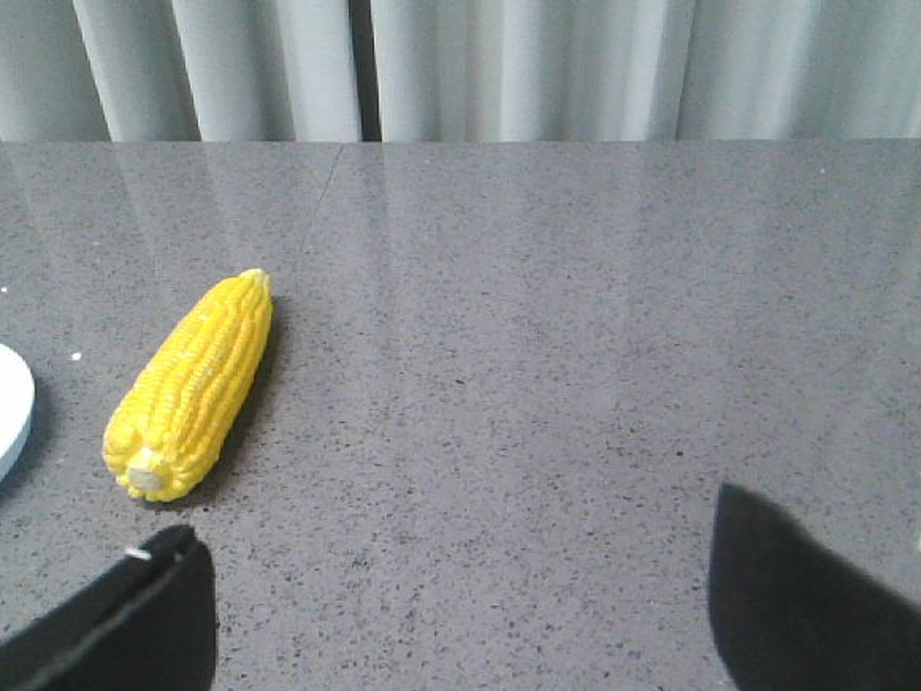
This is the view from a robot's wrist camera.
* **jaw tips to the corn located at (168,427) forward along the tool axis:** 22 cm
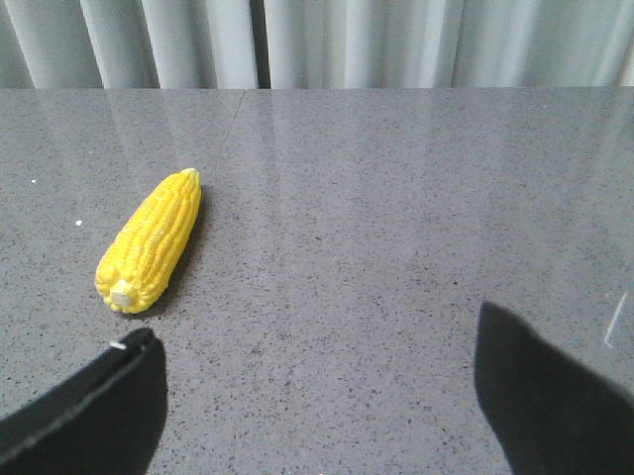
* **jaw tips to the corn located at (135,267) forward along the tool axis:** 22 cm
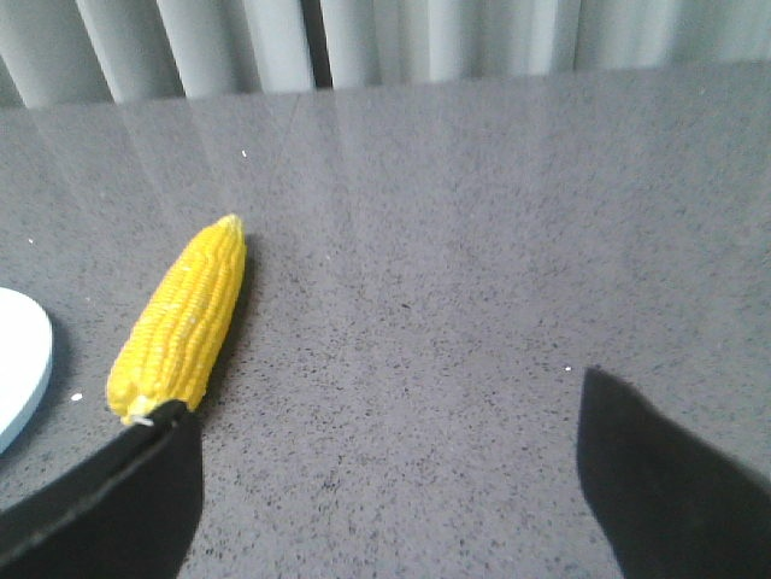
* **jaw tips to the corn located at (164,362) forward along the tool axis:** 18 cm
